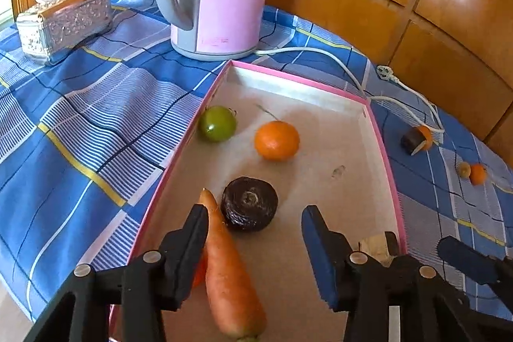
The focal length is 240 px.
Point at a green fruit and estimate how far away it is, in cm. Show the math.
Position in the image: (217, 124)
Edges: (198, 127), (236, 121)
Size in pixels = √((236 − 198)² + (127 − 121)²) = 38 px
Real size ≈ 3.4 cm
Distance = focal length × real size / size in pixels = 240 × 3.4 / 38 = 21.5 cm
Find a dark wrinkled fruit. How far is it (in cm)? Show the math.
Position in the image: (249, 204)
Edges: (221, 198), (276, 212)
Size in pixels = √((276 − 221)² + (212 − 198)²) = 57 px
Real size ≈ 4.0 cm
Distance = focal length × real size / size in pixels = 240 × 4.0 / 57 = 16.8 cm
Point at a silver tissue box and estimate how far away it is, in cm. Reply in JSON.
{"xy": [64, 23], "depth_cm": 26.1}
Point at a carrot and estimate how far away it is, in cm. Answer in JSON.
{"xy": [230, 273], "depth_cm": 12.5}
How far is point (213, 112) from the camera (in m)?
0.21
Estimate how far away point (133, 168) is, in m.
0.18
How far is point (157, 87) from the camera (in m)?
0.27
